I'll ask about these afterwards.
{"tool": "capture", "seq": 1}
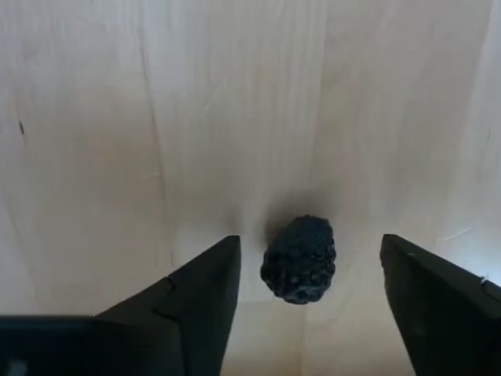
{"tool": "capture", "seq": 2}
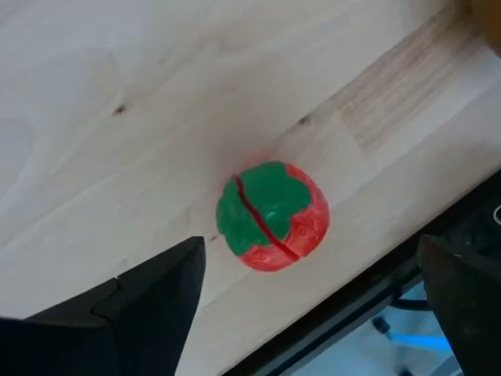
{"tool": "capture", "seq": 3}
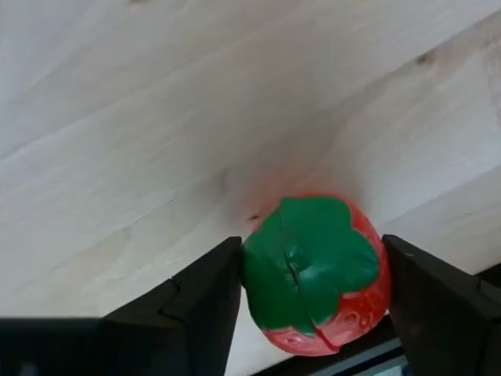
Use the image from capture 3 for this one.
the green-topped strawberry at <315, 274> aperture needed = 3.9 centimetres
